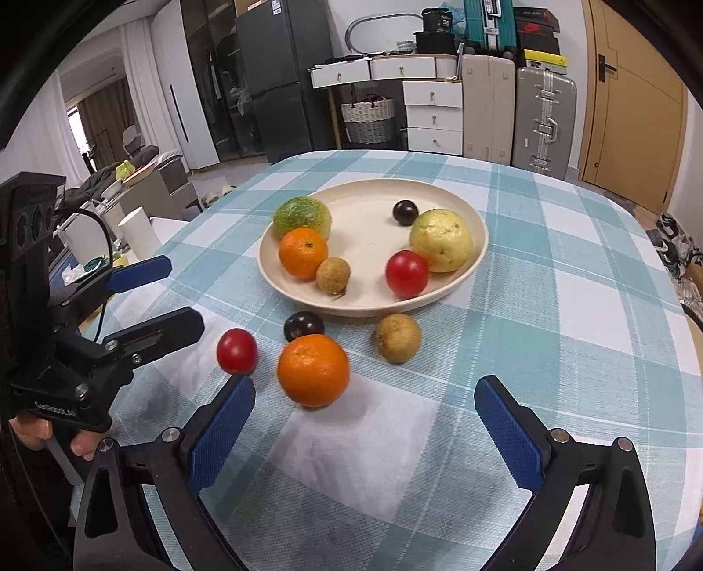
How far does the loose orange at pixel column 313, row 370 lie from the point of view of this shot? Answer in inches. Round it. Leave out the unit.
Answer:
5
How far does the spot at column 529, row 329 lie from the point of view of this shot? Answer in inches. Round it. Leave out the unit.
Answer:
7
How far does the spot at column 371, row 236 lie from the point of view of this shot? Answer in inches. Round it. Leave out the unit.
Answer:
10
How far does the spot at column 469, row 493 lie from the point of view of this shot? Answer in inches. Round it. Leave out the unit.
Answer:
4
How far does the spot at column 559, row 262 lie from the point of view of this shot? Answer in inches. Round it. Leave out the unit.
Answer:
8
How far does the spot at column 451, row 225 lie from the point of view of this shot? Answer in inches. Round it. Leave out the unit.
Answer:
7
